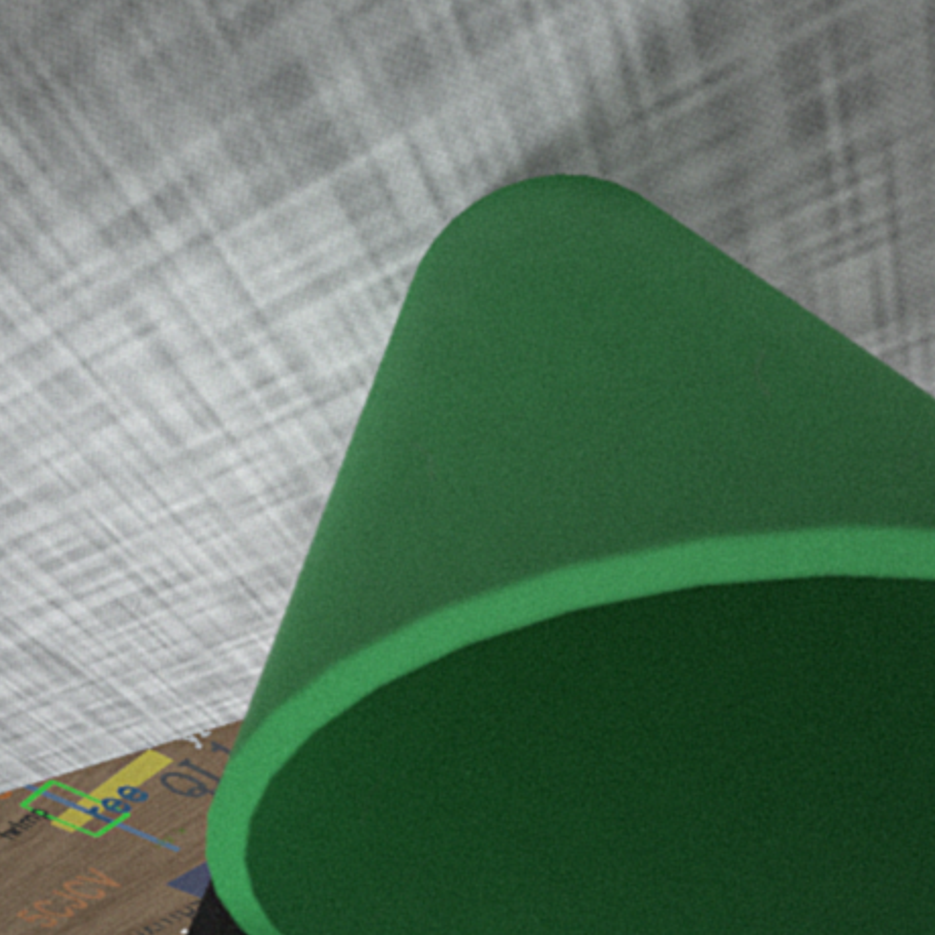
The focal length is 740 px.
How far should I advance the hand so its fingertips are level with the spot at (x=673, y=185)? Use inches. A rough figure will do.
In the gripper's forward direction, the gap from the tips to the spot at (x=673, y=185) measures 2 inches.
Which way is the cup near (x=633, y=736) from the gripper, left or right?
The cup near (x=633, y=736) lies to the gripper's right.
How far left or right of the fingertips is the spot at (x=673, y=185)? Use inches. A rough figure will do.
Measured sideways from the fingers, the position of the spot at (x=673, y=185) is 2 inches right.
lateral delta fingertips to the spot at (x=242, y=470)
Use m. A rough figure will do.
With respect to the gripper tips, the lateral displacement of the spot at (x=242, y=470) is 0.02 metres left.
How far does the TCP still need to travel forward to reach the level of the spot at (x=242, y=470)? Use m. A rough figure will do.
Only counting the approach direction, the spot at (x=242, y=470) is forward of the fingertip plane by 0.06 metres.
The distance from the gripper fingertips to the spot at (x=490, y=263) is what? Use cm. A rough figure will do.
From the end effector fingertips to the spot at (x=490, y=263) it is 8 centimetres.
